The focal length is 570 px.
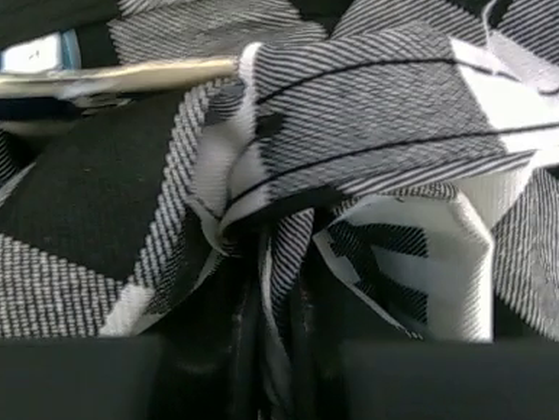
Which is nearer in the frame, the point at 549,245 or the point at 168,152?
the point at 168,152

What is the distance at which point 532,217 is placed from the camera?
10.6 cm

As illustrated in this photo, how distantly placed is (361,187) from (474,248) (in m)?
0.022

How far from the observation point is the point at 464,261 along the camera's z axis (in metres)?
0.096

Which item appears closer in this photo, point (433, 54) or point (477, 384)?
point (477, 384)

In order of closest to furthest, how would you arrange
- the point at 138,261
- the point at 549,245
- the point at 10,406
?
1. the point at 10,406
2. the point at 138,261
3. the point at 549,245

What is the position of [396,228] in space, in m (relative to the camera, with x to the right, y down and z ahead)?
(0.021, 0.003, 0.102)

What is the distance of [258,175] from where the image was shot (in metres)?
0.095

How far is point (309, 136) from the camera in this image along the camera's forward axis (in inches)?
3.69

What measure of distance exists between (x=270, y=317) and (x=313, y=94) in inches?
1.47

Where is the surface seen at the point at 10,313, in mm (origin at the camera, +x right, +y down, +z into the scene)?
(-37, 14, 79)

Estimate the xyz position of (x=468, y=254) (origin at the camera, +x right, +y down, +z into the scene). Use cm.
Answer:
(3.2, 0.7, 9.5)

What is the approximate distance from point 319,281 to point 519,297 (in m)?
0.038

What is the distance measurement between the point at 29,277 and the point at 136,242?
0.015 meters

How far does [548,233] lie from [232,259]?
0.200ft

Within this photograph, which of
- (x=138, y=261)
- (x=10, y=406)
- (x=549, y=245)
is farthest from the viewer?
(x=549, y=245)

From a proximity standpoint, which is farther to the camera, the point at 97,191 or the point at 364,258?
the point at 364,258

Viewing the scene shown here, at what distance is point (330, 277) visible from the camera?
0.105 m

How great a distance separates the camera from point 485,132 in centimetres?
9.1

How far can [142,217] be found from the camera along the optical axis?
83mm

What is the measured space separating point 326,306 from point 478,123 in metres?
0.039

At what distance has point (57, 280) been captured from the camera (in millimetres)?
80

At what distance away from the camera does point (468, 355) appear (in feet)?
0.115
